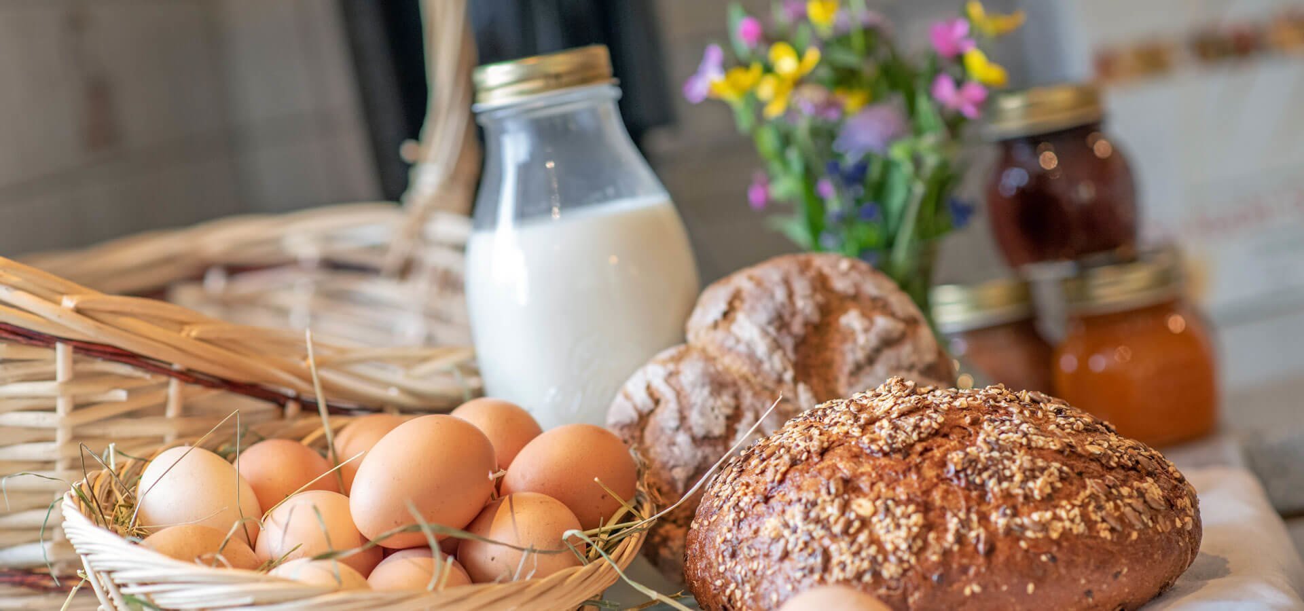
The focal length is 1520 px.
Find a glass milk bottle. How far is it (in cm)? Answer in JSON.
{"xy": [569, 241], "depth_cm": 71.9}
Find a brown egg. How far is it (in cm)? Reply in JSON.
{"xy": [423, 478], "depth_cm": 58.2}
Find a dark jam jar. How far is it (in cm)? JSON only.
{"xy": [1058, 177], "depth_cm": 93.8}
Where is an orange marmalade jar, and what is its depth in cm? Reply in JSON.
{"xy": [1137, 352], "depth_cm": 91.5}
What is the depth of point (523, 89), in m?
0.712
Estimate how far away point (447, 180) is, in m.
1.035
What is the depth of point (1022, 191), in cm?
95.7
